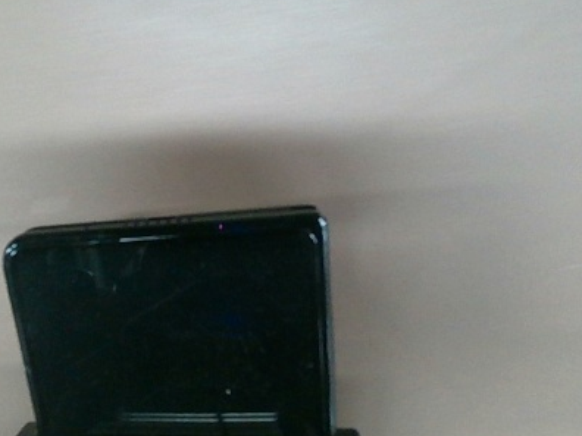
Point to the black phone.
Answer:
[174,344]

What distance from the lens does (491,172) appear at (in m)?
0.183

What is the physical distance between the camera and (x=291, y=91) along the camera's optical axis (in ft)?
0.573

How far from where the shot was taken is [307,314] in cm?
12.8

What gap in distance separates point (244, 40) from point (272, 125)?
26 millimetres

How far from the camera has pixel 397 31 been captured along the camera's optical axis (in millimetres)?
173

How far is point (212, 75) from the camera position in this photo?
17.2 centimetres

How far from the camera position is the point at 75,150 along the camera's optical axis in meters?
0.174

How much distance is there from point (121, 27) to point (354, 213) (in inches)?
3.59

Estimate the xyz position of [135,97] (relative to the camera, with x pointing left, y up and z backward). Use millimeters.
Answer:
(48, 37, -172)

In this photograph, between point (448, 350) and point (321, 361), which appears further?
point (448, 350)

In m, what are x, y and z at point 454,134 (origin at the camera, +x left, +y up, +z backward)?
(-0.049, 0.025, -0.180)

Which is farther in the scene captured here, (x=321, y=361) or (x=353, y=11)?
(x=353, y=11)

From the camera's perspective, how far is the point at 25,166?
0.174 meters

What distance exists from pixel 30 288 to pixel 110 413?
35 millimetres

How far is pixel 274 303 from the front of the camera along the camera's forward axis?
0.126 m

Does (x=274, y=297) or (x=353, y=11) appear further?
(x=353, y=11)
